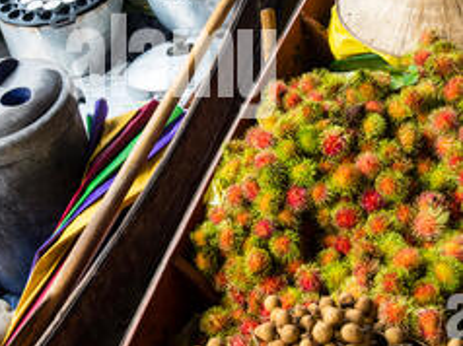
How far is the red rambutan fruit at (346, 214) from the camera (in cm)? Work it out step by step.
Opposite edges: (346, 201), (346, 230)
Actual size ≈ 6.0 cm
Apparent size = 230 − 201 = 29 px
Focal length ≈ 690 px
Distance from the camera = focal length × actual size / apparent size = 690 × 6.0 / 29 = 142.8 cm
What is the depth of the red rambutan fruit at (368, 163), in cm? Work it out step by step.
Opposite edges: (368, 150), (368, 179)
Actual size ≈ 6.3 cm
Apparent size = 179 − 150 = 29 px
Distance from the camera = focal length × actual size / apparent size = 690 × 6.3 / 29 = 149.9 cm
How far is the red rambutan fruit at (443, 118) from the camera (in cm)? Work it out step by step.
Opposite edges: (426, 124), (460, 123)
Actual size ≈ 7.5 cm
Apparent size = √((460 − 426)² + (124 − 123)²) = 34 px
Distance from the camera = focal length × actual size / apparent size = 690 × 7.5 / 34 = 152.2 cm
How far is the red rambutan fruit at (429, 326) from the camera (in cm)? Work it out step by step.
Opposite edges: (431, 307), (431, 345)
Actual size ≈ 6.8 cm
Apparent size = 345 − 307 = 38 px
Distance from the camera = focal length × actual size / apparent size = 690 × 6.8 / 38 = 123.5 cm
